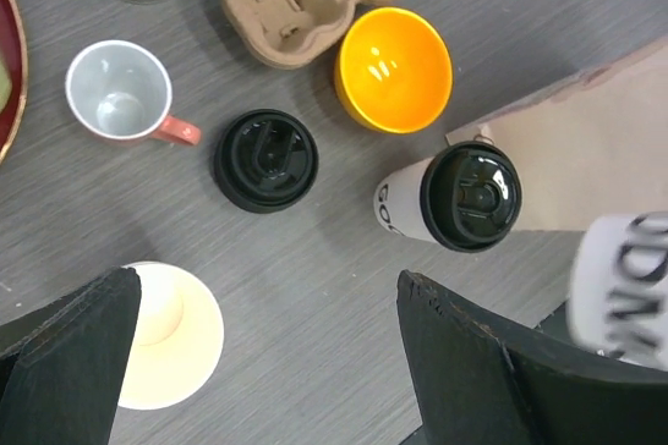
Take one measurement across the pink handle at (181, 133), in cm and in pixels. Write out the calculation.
True span ≈ 3.0 cm
Opposite edges: (161, 125), (198, 141)
Apparent span = sqrt((198 - 161)^2 + (141 - 125)^2) = 40 px
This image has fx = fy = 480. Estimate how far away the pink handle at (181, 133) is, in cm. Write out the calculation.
Depth = focal length * true span / apparent span = 480 * 3.0 / 40 = 36.0 cm
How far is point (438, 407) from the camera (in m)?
0.112
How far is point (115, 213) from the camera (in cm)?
40.9
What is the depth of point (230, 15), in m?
0.391
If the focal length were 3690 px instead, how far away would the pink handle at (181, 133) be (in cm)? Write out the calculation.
Depth = focal length * true span / apparent span = 3690 * 3.0 / 40 = 276.8 cm
